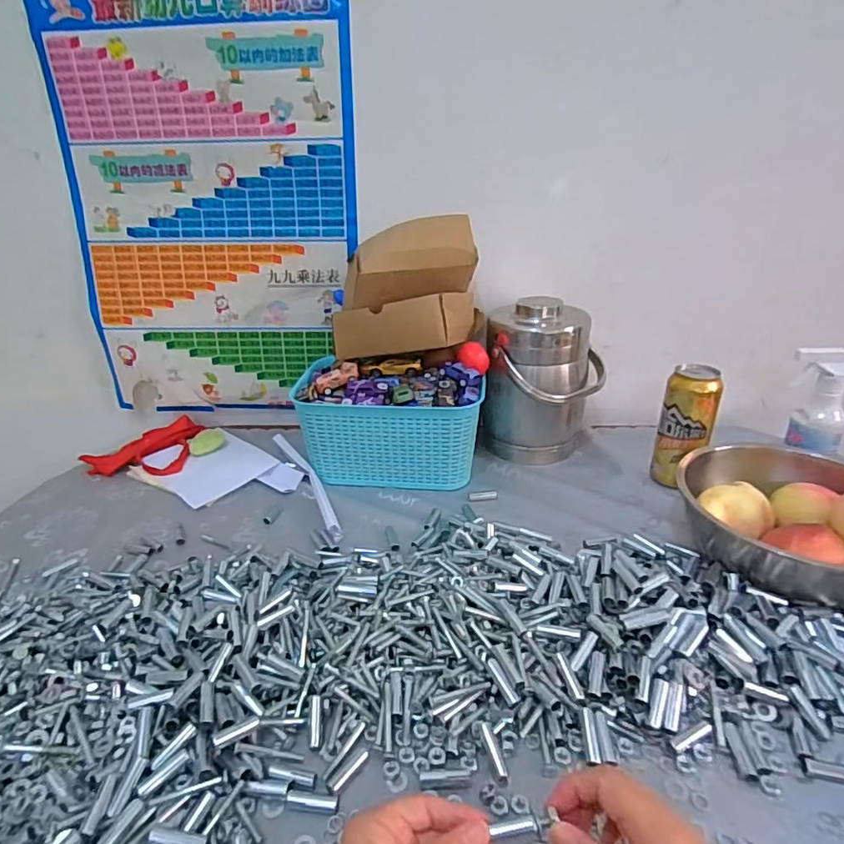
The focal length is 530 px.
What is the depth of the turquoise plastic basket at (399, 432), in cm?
81.7
